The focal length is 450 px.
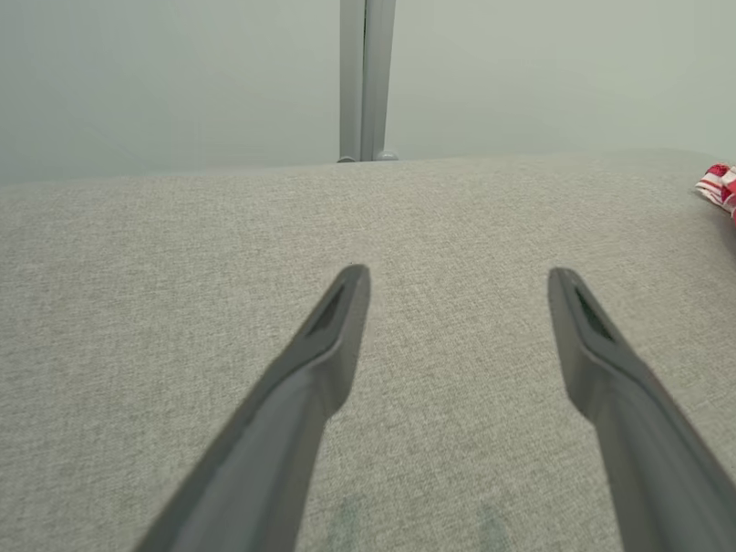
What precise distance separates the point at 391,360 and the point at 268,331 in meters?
0.058

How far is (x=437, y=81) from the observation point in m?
0.657

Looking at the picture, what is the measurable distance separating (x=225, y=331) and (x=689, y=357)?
0.748 feet

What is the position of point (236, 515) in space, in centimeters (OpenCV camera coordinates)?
(-1.6, 3.0, 6.0)

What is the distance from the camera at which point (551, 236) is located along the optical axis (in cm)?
28.7

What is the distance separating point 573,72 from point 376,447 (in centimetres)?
75.7

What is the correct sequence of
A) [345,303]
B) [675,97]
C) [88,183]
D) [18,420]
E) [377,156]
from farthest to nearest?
[675,97] → [377,156] → [88,183] → [18,420] → [345,303]

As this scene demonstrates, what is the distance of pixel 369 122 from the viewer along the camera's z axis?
0.673 m

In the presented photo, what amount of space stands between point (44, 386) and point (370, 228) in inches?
6.83

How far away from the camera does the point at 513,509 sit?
0.152m

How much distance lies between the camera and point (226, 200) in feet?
1.031

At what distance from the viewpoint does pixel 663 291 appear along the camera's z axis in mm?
246

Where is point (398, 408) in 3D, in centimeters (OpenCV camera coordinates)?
(1.2, 5.3, 18.1)

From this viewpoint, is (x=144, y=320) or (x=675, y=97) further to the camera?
(x=675, y=97)

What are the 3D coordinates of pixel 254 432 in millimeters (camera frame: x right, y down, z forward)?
(-16, 22, 68)

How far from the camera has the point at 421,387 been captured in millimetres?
189

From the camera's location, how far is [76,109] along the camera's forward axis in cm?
56.2

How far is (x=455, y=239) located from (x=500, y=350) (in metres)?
0.094

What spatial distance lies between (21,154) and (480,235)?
0.579m

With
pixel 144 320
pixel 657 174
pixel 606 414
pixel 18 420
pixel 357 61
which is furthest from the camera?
pixel 357 61

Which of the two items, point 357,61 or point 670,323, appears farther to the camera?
point 357,61

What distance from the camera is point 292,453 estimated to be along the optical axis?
69mm
